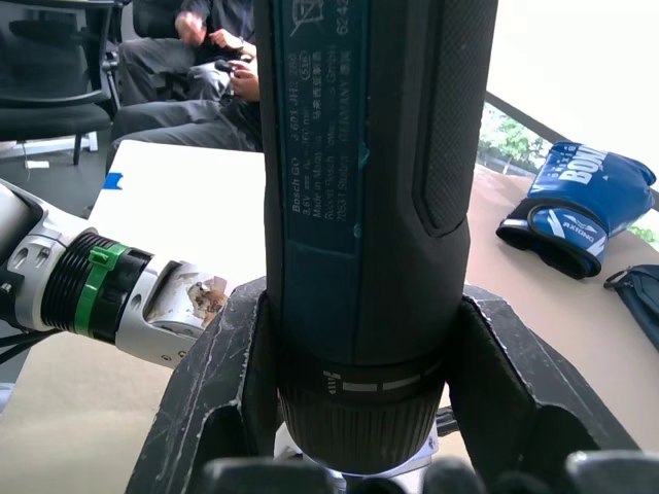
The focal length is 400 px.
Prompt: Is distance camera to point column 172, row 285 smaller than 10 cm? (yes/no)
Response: no

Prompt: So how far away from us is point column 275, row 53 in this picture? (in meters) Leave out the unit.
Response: 0.058

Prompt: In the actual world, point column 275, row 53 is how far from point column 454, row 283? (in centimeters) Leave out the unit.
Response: 4.7

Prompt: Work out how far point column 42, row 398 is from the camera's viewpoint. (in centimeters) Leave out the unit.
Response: 24.6

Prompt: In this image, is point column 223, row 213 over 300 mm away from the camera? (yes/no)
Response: yes

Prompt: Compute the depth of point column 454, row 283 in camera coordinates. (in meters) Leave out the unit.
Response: 0.071

